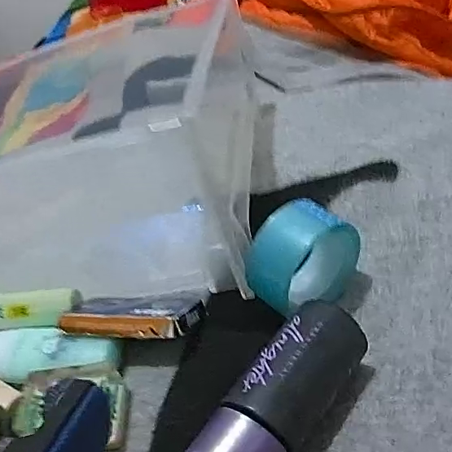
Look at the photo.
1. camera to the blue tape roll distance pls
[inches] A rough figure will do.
6 inches
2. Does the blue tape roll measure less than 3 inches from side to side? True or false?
True
